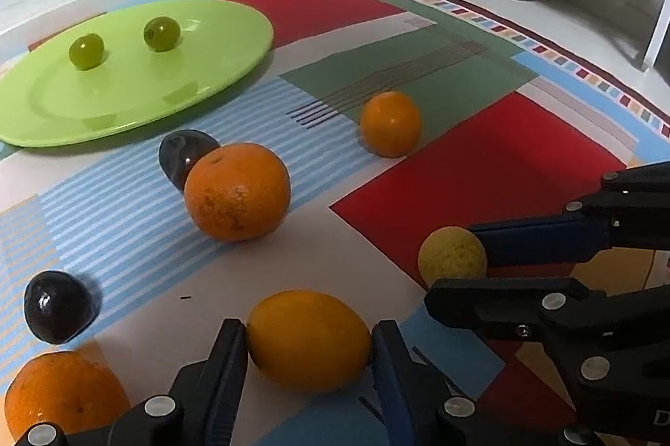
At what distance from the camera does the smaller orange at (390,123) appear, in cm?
~18.3 cm
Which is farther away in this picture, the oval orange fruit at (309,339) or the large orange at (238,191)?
The large orange
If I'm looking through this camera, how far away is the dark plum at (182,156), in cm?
~16.5 cm
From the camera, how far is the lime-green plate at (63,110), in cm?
~22.4 cm
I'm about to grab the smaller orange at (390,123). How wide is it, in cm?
~3.1 cm
